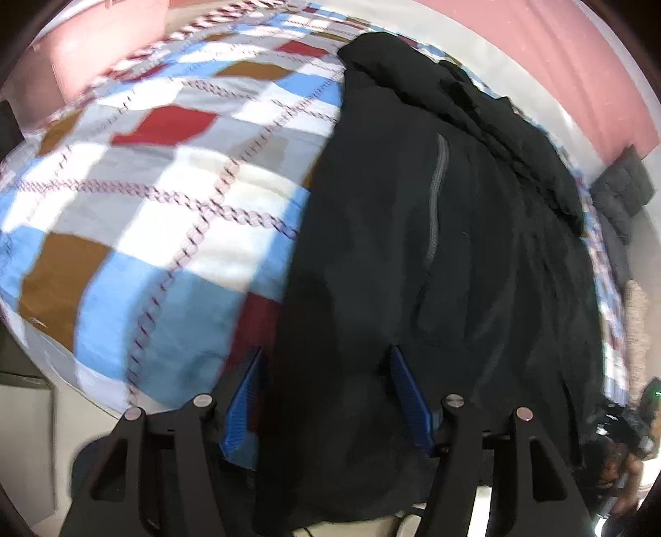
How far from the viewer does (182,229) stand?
12.5cm

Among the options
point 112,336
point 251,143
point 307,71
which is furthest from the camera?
point 307,71

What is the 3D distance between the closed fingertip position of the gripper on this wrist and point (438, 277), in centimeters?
7.3

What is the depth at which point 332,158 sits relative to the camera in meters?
0.142

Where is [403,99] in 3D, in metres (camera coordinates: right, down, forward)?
(0.084, -0.202, 0.216)

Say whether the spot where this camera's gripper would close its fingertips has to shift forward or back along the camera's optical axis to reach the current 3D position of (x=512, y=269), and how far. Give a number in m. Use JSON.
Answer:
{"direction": "forward", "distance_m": 0.033}

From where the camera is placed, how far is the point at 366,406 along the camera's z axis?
0.322 ft

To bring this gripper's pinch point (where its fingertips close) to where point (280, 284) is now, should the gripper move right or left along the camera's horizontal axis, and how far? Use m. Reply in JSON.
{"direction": "left", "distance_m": 0.024}

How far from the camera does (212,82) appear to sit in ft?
0.598

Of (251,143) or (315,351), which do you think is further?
(251,143)

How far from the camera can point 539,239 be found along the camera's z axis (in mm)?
202

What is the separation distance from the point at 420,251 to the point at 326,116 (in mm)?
171

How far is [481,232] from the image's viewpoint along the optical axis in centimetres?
16.1

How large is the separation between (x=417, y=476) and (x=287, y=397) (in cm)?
7.7

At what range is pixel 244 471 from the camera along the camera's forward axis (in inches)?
3.52

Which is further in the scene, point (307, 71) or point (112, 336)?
point (307, 71)

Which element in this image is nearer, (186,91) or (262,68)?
(186,91)

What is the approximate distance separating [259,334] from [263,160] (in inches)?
4.67

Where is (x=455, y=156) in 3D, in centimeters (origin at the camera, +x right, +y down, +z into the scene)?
(11.4, -11.2, 18.3)

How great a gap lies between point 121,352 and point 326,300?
0.363 ft

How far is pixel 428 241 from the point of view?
13.9cm

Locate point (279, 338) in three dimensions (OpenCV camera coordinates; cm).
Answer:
(-1.9, 2.3, 10.3)

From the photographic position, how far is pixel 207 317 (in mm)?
115

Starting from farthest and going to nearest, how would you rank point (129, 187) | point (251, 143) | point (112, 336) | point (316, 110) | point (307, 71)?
point (307, 71)
point (316, 110)
point (251, 143)
point (129, 187)
point (112, 336)

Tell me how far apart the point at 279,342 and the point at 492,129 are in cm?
35.5

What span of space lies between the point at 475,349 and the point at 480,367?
1.2cm

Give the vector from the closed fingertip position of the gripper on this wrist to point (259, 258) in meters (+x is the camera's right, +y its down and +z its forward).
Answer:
(-0.036, -0.048, 0.004)
